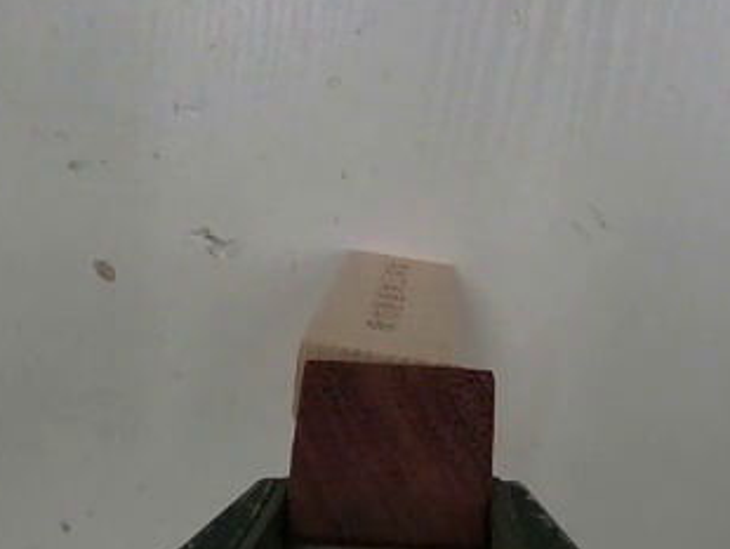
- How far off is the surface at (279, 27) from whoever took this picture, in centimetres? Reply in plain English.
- The surface at (279, 27) is at a depth of 20.6 centimetres.
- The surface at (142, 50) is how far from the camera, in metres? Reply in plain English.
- From where the picture was taken, the surface at (142, 50) is about 0.210 metres away.
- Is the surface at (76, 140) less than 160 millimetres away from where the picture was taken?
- No
